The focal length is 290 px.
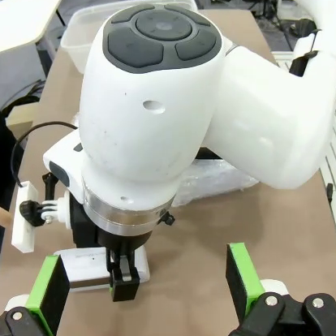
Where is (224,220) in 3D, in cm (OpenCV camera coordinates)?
(9.4, 8.6, 47.6)

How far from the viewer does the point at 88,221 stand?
26.5 cm

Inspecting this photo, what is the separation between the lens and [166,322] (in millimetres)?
394

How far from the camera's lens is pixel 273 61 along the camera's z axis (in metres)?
0.682

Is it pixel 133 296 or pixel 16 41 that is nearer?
pixel 133 296

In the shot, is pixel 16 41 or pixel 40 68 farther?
pixel 40 68

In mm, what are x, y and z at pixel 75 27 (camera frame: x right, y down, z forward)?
(-236, -373, 694)

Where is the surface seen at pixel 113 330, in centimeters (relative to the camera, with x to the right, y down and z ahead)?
(-7.8, 24.4, 39.1)

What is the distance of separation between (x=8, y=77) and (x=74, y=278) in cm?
244.6

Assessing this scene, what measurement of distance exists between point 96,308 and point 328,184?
0.561 metres

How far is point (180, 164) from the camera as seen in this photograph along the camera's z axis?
0.193m

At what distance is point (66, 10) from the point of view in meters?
2.821

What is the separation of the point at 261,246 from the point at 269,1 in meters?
2.561

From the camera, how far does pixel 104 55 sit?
0.141m

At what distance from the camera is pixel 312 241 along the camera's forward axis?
1.447 feet

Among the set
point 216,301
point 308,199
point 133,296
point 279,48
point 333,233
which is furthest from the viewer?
point 279,48

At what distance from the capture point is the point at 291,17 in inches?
93.95

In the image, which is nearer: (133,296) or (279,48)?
(133,296)

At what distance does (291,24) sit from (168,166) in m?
2.747

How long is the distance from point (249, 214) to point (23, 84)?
2.266 meters

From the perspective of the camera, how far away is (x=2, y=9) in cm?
110.2

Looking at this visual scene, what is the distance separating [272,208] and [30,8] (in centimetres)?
120.7

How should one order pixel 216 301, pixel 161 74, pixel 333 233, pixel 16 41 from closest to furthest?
pixel 161 74
pixel 216 301
pixel 333 233
pixel 16 41
